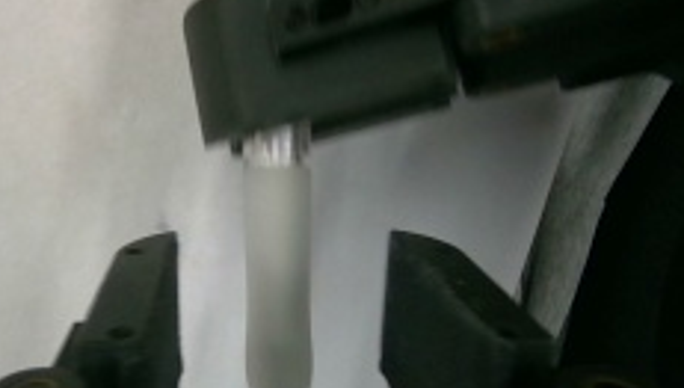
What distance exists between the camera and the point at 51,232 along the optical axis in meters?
0.143

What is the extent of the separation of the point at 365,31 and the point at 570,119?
9.3 centimetres

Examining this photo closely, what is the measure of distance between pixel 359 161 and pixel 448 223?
28 millimetres

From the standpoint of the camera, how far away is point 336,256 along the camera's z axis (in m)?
0.160

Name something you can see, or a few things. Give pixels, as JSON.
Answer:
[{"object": "pen", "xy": [276, 315]}]

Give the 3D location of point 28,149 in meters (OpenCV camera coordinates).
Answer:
(-0.073, -0.011, 0.141)

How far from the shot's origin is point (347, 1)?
3.87 inches

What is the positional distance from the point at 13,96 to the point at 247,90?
7.3 centimetres

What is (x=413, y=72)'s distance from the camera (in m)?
0.099

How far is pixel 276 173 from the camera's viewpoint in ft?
0.384

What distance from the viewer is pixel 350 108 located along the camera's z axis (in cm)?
10.0

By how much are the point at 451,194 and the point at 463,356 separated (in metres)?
0.088

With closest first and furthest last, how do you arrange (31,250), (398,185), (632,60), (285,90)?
(285,90)
(632,60)
(31,250)
(398,185)

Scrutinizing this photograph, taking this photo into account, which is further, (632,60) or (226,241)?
(226,241)

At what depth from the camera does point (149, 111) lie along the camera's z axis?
14.8 cm

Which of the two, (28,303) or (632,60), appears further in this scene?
(28,303)

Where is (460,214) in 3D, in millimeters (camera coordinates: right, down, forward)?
(29, 5, 168)

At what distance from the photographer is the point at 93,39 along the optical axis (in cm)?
14.4
